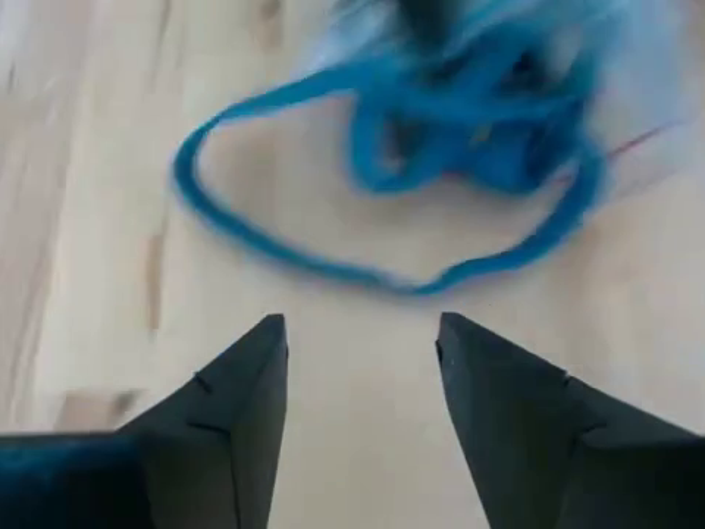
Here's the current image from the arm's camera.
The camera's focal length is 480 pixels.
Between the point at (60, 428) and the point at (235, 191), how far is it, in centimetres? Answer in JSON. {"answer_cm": 10.9}
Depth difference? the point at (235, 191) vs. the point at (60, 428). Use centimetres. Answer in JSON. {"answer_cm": 3.1}
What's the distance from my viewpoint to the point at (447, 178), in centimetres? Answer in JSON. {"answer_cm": 20.0}
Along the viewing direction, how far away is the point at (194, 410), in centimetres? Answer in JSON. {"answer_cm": 6.2}
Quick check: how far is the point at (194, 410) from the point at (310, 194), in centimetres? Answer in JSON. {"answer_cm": 14.1}
